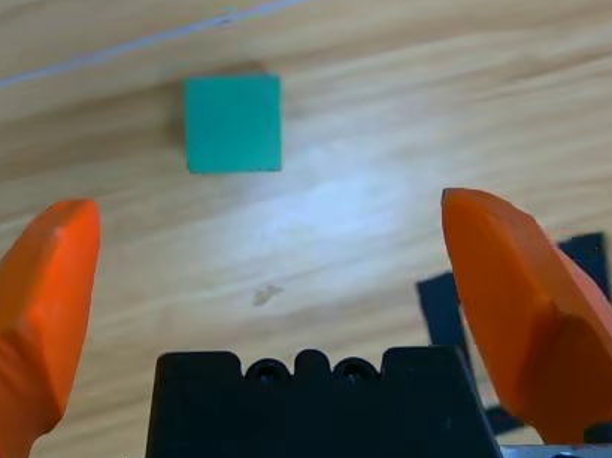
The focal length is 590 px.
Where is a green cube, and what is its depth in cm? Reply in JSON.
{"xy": [232, 111], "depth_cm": 24.4}
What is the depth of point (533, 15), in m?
0.282
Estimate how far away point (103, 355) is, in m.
0.306
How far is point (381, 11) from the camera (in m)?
0.278
